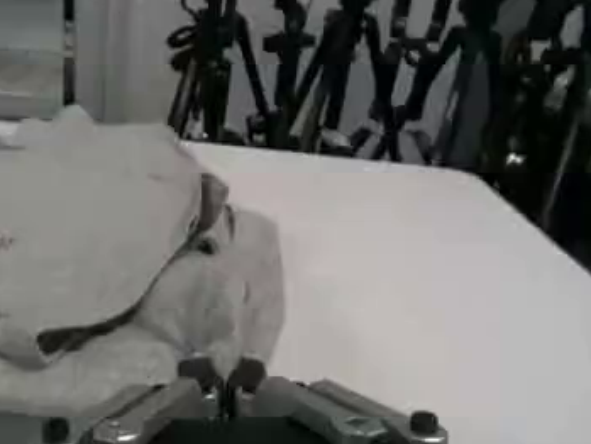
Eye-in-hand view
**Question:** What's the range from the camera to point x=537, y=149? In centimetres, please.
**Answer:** I'd estimate 125.8 cm.

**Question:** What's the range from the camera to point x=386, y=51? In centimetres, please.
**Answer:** I'd estimate 125.4 cm.

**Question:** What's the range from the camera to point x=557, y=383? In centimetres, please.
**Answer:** I'd estimate 31.3 cm.

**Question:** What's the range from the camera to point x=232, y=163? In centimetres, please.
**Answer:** I'd estimate 55.2 cm.

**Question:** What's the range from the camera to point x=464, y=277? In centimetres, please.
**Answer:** I'd estimate 40.9 cm.

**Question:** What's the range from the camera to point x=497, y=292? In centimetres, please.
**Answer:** I'd estimate 39.8 cm.

